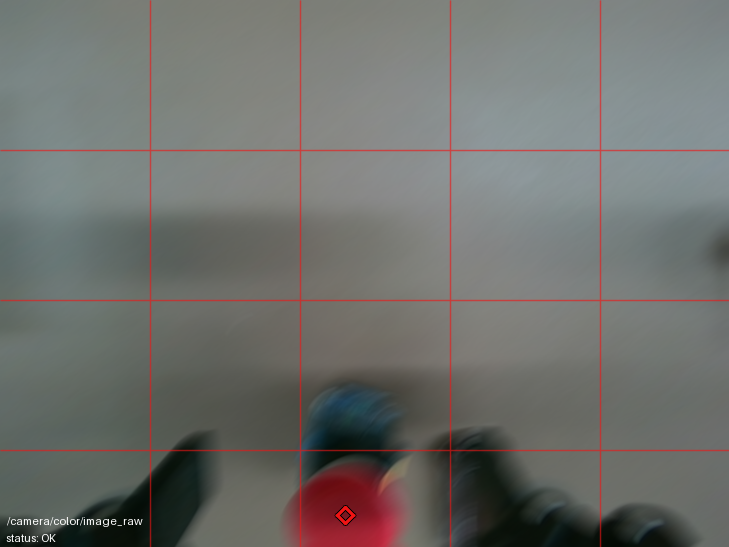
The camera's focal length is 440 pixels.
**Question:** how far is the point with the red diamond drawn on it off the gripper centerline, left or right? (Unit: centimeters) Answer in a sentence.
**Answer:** For the point with the red diamond drawn on it: 0.3 cm right.

